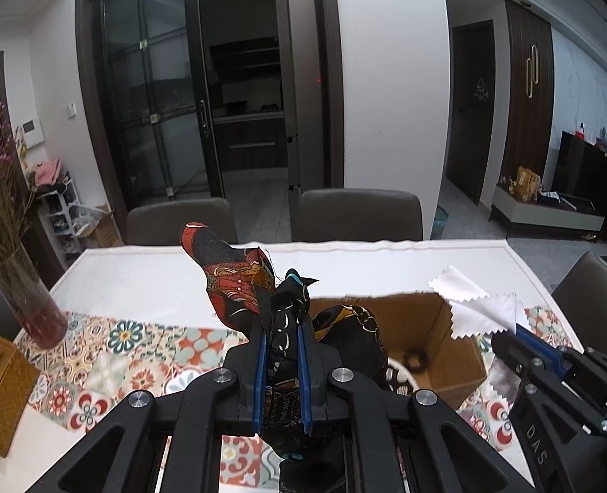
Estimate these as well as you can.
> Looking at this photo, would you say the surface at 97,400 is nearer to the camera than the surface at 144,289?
yes
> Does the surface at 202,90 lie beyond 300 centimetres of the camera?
no
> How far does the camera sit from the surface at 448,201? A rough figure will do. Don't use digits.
two hundred seventy-five centimetres
